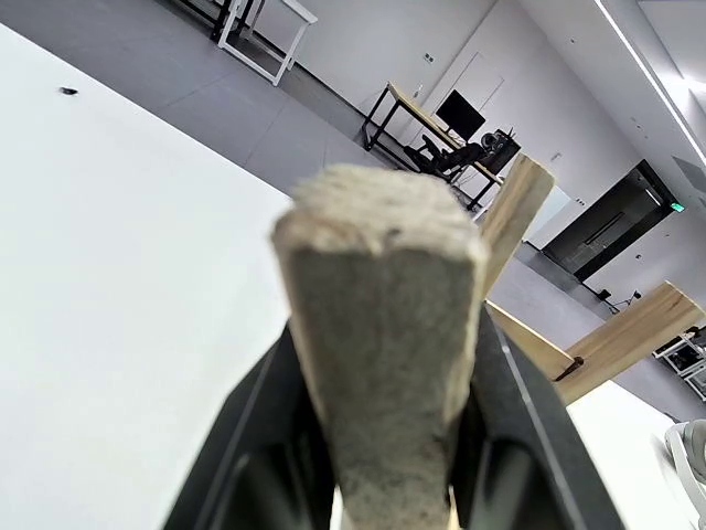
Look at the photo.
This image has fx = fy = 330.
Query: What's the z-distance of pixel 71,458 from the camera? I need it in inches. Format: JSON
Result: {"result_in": 6.9}
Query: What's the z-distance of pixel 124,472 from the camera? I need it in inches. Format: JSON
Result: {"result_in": 7.3}
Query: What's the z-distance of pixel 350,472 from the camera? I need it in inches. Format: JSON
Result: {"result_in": 2.5}
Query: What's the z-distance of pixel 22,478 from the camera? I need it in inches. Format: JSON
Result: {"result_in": 6.2}
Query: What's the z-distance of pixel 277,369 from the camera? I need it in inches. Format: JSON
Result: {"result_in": 2.4}
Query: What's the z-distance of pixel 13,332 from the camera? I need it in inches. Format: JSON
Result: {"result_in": 7.7}
